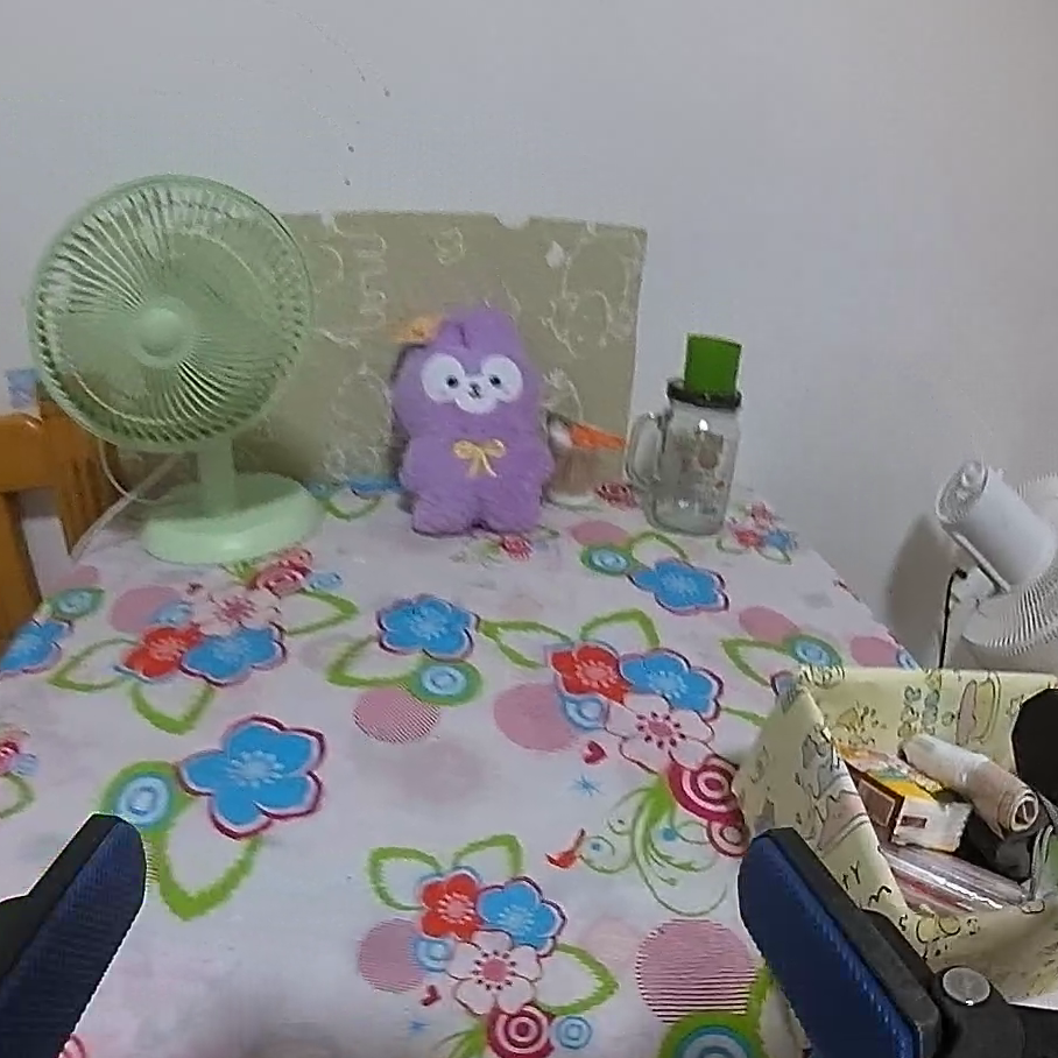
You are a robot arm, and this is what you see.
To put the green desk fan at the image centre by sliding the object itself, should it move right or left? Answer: right
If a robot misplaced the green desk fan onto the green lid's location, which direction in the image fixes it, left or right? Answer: left
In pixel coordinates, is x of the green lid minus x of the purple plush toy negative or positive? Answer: positive
